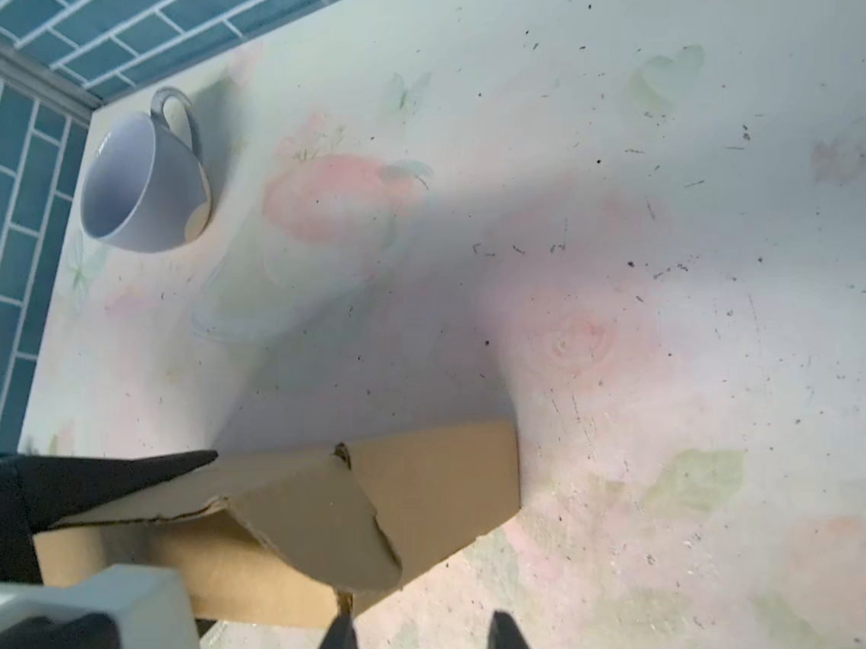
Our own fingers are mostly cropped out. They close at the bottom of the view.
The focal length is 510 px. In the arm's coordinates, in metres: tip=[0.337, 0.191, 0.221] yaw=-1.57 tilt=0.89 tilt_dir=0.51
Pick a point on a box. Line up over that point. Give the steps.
Box: at (292, 533)
Where the gripper would land: (622, 552)
Error right in the picture ≈ -0.041 m
Error up in the picture ≈ 0.015 m
Picture right, in the arm's axes = (cos(yaw), sin(yaw)) = (cos(-1.57), sin(-1.57)) = (0.001, -1.000)
Picture up, in the arm's axes = (-sin(yaw), cos(yaw)) = (1.000, 0.001)
Move = error right · picture right + error up · picture up = -0.041 · (0.001, -1.000) + 0.015 · (1.000, 0.001) = (0.015, 0.041) m
New position = tip + move = (0.337, 0.191) + (0.015, 0.041) = (0.352, 0.232) m
Distance to move = √(0.015² + 0.041²) = 0.044 m
Lined up before the move (within 0.02 m)? 0.044 ≥ 0.02, so no
